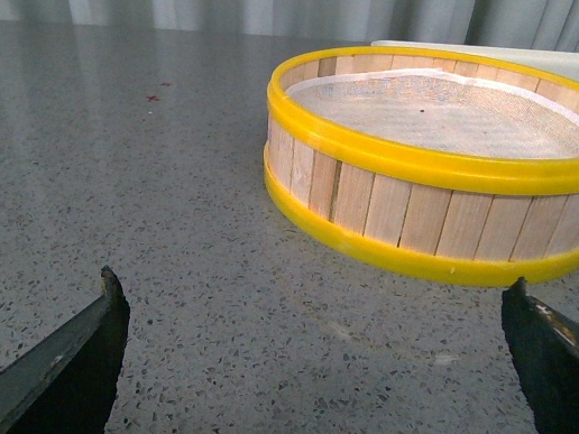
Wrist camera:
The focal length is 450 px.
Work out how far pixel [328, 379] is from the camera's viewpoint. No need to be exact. Roughly 17 cm.
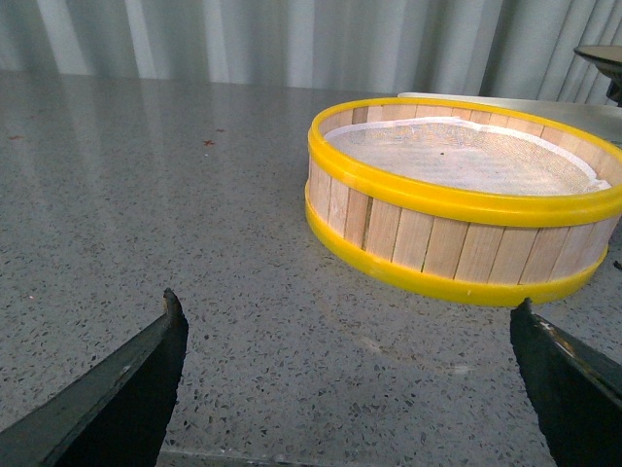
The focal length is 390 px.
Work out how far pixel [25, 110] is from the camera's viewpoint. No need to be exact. Roughly 52 cm.
